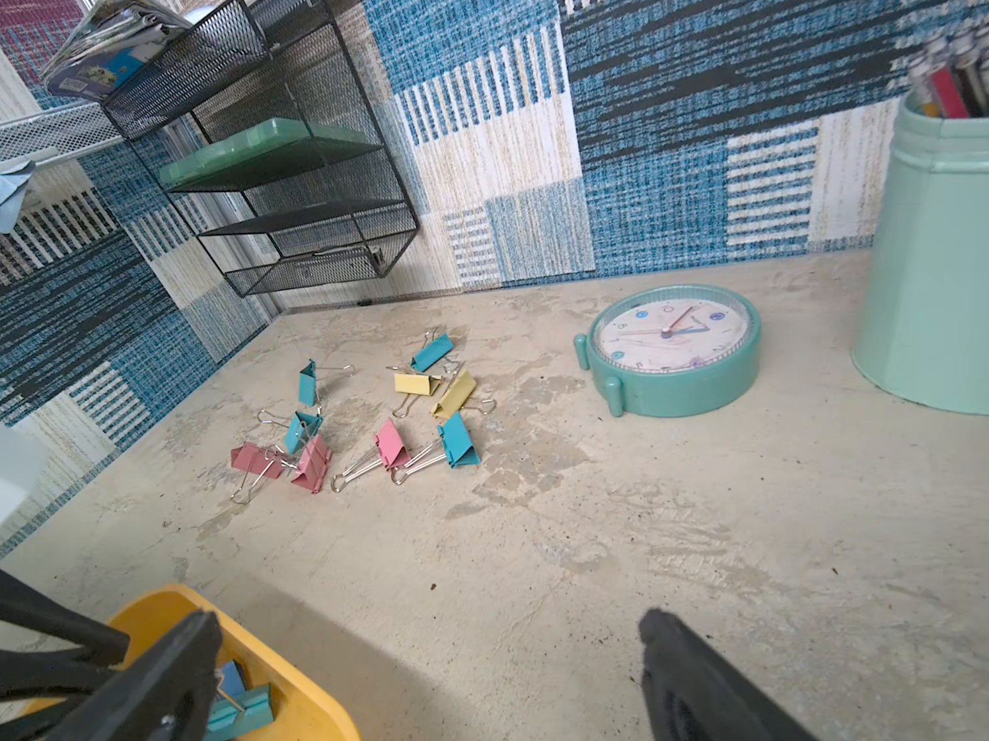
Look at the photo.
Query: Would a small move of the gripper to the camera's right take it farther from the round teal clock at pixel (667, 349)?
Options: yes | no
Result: no
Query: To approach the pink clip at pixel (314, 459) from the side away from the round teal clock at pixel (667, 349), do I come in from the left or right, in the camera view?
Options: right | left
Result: left
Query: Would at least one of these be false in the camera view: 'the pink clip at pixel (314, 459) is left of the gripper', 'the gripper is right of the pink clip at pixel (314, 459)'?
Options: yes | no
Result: no
